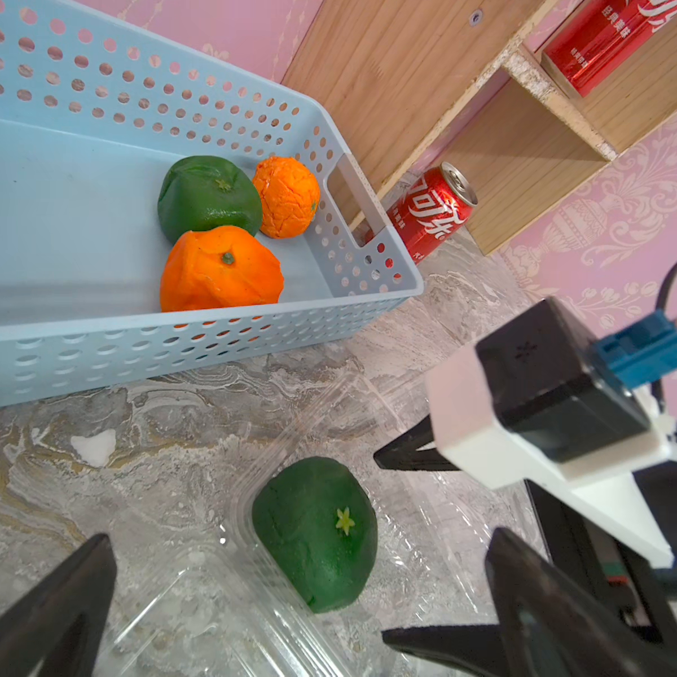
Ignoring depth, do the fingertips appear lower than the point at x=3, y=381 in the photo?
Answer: yes
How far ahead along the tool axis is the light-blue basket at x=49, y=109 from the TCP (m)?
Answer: 0.238 m
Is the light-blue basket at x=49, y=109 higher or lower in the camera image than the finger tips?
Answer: higher
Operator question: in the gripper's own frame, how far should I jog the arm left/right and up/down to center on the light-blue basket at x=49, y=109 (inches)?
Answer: left 6.9 in, up 3.9 in
